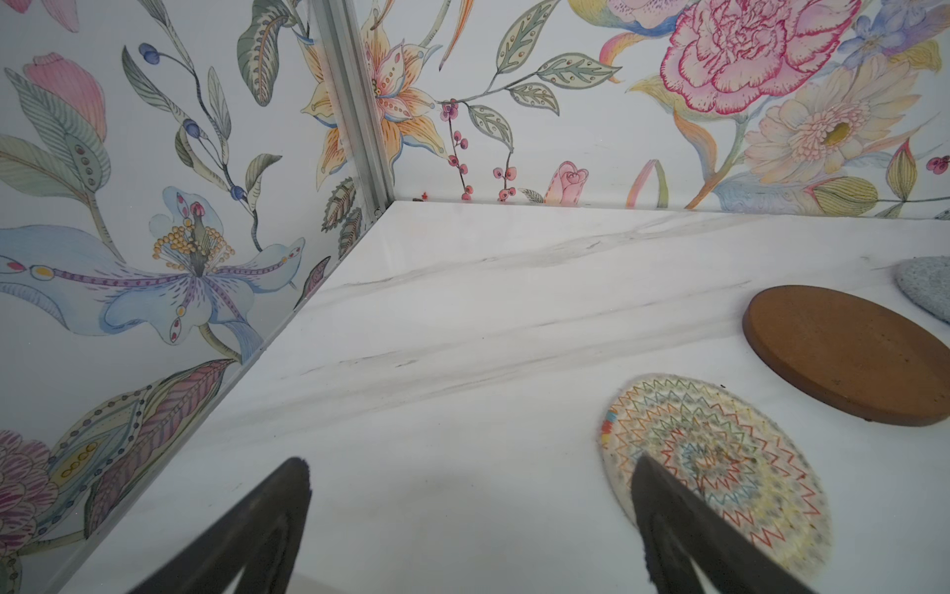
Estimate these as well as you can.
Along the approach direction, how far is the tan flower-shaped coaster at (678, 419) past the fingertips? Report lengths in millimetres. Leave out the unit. 83
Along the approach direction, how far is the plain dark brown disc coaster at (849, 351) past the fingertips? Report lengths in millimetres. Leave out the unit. 115
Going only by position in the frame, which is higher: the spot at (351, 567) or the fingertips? the fingertips
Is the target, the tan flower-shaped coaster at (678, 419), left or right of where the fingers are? right
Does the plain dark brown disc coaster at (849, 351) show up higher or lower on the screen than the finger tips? higher
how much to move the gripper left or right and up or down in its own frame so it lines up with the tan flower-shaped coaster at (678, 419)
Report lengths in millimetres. 125 to the right, 68 down
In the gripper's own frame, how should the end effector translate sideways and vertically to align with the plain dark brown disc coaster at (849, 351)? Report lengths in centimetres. 25 to the right, 5 down
